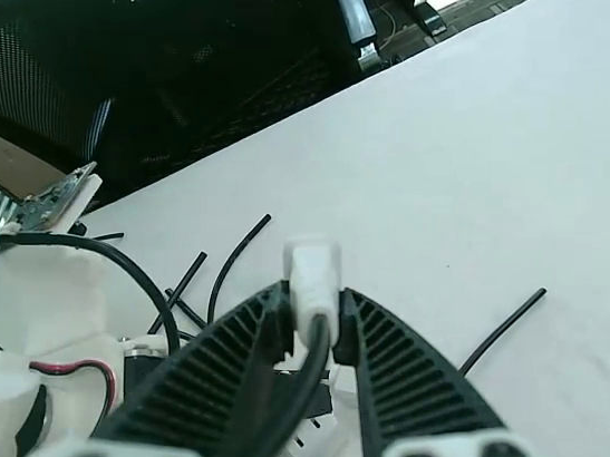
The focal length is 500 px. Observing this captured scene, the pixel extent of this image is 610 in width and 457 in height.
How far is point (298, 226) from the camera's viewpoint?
366mm

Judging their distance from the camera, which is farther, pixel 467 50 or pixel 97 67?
pixel 97 67

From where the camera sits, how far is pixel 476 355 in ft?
0.813

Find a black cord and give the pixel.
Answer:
(302, 377)

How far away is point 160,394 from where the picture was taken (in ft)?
0.299

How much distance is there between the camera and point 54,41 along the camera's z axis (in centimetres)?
56.2

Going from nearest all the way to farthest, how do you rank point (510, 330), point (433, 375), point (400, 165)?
point (433, 375) < point (510, 330) < point (400, 165)

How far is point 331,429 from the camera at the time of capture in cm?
24.2

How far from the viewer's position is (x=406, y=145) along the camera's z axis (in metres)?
0.372

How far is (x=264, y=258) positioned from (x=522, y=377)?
0.188 m

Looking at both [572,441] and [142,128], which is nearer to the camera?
[572,441]

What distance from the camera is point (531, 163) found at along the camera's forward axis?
0.315 meters

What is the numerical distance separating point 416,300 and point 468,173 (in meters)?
0.100

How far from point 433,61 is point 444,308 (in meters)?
0.237

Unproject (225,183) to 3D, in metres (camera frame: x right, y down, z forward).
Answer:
(-0.067, -0.039, 0.435)

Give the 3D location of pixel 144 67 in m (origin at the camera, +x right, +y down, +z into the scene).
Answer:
(-0.193, -0.195, 0.625)

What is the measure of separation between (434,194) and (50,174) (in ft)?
3.275

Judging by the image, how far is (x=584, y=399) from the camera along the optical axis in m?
0.222
